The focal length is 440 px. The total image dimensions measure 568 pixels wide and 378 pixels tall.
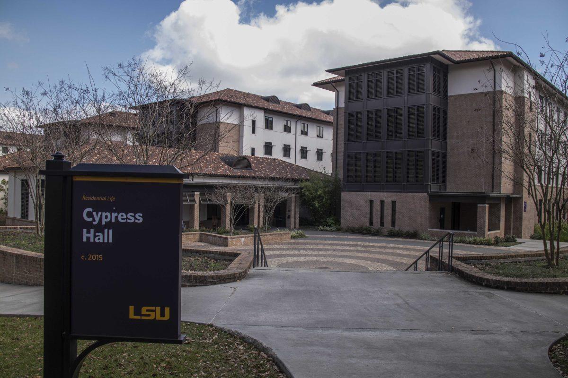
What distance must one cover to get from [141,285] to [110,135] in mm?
11653

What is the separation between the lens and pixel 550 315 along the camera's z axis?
7.88 metres

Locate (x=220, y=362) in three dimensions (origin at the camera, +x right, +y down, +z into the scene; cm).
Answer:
(-80, 219, 552)

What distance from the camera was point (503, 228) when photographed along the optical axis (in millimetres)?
29266

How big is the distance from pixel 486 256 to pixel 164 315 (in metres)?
12.7

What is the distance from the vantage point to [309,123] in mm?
50000

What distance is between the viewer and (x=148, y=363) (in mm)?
5441

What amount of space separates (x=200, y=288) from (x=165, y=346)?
3.42 meters

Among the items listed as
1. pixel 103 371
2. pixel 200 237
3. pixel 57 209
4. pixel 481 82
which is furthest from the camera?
pixel 481 82

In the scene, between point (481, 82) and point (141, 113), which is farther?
point (481, 82)

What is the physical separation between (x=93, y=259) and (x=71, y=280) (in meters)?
0.25

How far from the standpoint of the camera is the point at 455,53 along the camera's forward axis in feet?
107

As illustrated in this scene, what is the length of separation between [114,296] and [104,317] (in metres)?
0.19

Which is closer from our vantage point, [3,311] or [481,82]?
[3,311]

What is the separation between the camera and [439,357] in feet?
18.9

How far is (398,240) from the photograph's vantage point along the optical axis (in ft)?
90.6

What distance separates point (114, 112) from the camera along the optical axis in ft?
46.7

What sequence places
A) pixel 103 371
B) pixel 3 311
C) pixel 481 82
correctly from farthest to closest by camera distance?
pixel 481 82
pixel 3 311
pixel 103 371

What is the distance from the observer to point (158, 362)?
549cm

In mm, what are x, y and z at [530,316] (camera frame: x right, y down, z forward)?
(4354, 2263, 7766)

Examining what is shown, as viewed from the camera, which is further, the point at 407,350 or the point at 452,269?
the point at 452,269

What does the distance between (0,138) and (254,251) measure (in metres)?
18.3

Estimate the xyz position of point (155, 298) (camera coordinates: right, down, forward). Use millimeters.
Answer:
(-989, 847, 3383)
